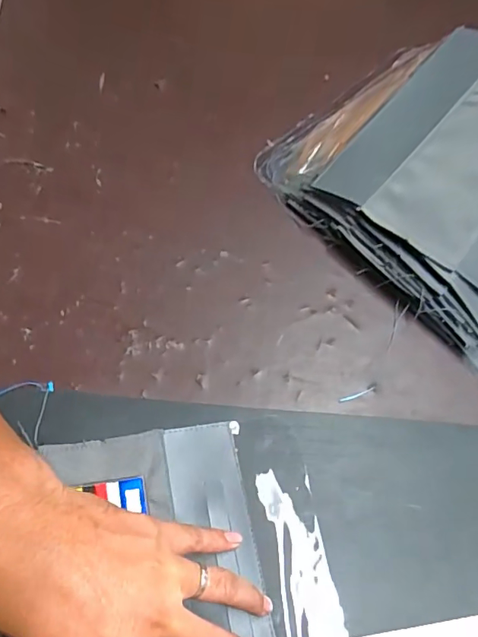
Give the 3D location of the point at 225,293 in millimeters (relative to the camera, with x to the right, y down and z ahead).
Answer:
(-11, -12, 399)

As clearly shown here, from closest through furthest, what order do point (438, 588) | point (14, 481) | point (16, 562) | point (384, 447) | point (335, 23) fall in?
point (16, 562) < point (14, 481) < point (438, 588) < point (384, 447) < point (335, 23)

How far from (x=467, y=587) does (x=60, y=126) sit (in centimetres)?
48.3

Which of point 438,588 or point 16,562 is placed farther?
point 438,588

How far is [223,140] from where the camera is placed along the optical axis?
485mm

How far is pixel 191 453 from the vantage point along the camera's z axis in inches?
12.78

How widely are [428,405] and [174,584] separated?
22.7cm

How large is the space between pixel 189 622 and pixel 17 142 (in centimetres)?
41.4

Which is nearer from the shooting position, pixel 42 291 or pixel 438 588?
pixel 438 588

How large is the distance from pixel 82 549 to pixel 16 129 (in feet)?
1.280

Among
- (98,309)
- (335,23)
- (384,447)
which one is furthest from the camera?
(335,23)

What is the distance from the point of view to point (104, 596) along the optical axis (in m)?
0.200

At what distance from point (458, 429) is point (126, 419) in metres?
0.235

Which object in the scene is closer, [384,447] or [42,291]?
[384,447]

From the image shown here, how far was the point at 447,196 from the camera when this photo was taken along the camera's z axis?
0.422 meters

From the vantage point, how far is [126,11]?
45.37 inches

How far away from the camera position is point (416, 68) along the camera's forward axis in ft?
1.705

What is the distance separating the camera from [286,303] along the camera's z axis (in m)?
0.394

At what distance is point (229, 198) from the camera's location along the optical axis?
1.484 ft

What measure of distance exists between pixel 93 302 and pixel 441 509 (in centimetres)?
29.2

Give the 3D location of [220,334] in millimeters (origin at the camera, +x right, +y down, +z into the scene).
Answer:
(-15, 18, 377)

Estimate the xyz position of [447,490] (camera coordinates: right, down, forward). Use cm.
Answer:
(14.3, 12.0, 32.5)

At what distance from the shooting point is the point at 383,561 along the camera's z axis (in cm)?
30.0
